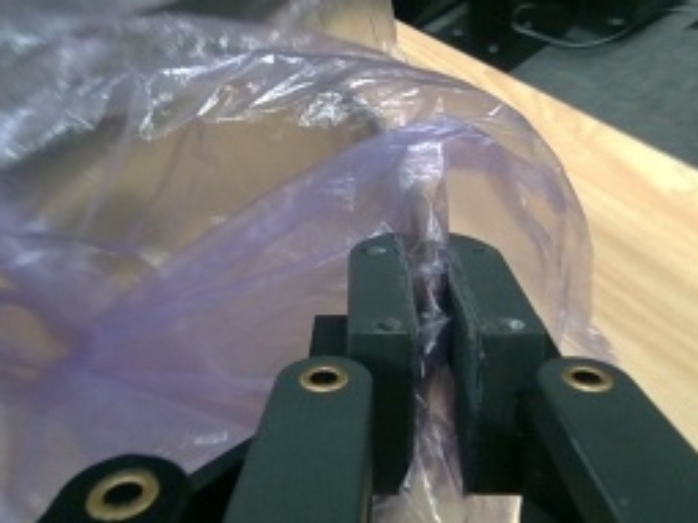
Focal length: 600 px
- In this picture, how far from the camera is the spot at pixel (x=696, y=102) (millimeters)? No need to be exact. Answer in JSON.
- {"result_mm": 1315}
- depth from camera for the spot at pixel (x=611, y=390)
(Unit: millimeters) No need to be exact. Answer in JSON.
- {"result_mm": 66}
- Measure how far the spot at pixel (x=255, y=518) and the spot at pixel (x=499, y=327) are from each other. (Unit: millimeters) No need to be exact. Answer in JSON.
- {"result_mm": 40}
- What distance is the spot at pixel (x=255, y=518) from the camera at (millimeters)? No need to be exact. Answer in JSON.
- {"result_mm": 51}
- The spot at pixel (x=567, y=436) nearer to the lens than the spot at pixel (x=652, y=113)? Answer in JSON.
- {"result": true}
- Is it more than 190 mm from the camera to the spot at pixel (x=510, y=442)? Answer in JSON.
- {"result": false}
- So how far is the spot at pixel (x=696, y=102) from the spot at pixel (x=567, y=436) (millimeters)? No need to be exact. Answer in JSON.
- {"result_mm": 1522}
- What's the length of the vector from the spot at pixel (x=510, y=442) to the spot at pixel (x=611, y=390) (millimeters)? No need to be exact. Answer in JSON.
- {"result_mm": 17}
